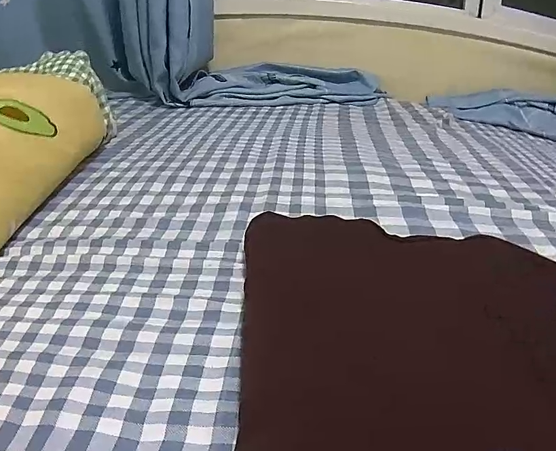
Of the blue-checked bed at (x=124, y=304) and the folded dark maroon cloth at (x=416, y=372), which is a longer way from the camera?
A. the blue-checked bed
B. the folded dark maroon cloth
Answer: A
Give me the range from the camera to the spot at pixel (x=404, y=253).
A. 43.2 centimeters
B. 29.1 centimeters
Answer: A
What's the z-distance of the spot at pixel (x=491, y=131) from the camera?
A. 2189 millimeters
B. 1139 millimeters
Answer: B
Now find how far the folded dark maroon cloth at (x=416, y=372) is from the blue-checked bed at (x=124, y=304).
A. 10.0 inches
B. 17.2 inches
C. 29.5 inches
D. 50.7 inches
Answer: A
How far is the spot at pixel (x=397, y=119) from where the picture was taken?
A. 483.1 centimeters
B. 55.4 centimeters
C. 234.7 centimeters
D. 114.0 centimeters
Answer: D
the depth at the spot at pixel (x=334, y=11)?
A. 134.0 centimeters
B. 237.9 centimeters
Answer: A
